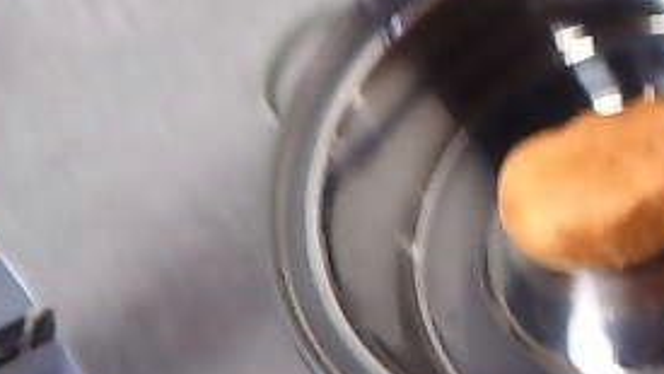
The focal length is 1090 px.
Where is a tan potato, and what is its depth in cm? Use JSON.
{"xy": [604, 191], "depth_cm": 39.6}
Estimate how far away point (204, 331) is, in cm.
56.7
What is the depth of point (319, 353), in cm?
37.7
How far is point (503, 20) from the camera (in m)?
0.465
